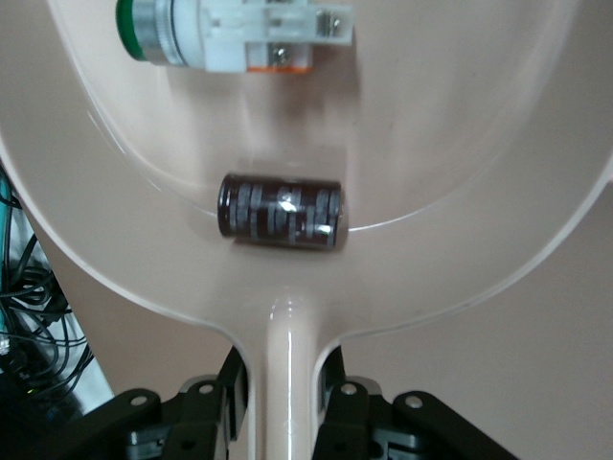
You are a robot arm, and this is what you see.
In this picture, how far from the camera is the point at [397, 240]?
16.7 centimetres
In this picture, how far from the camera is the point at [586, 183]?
11.9 centimetres
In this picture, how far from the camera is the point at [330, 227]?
16.0 centimetres
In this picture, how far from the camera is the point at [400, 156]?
16.7 centimetres
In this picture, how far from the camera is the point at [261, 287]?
15.7 centimetres
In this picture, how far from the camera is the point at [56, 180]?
13.8 centimetres
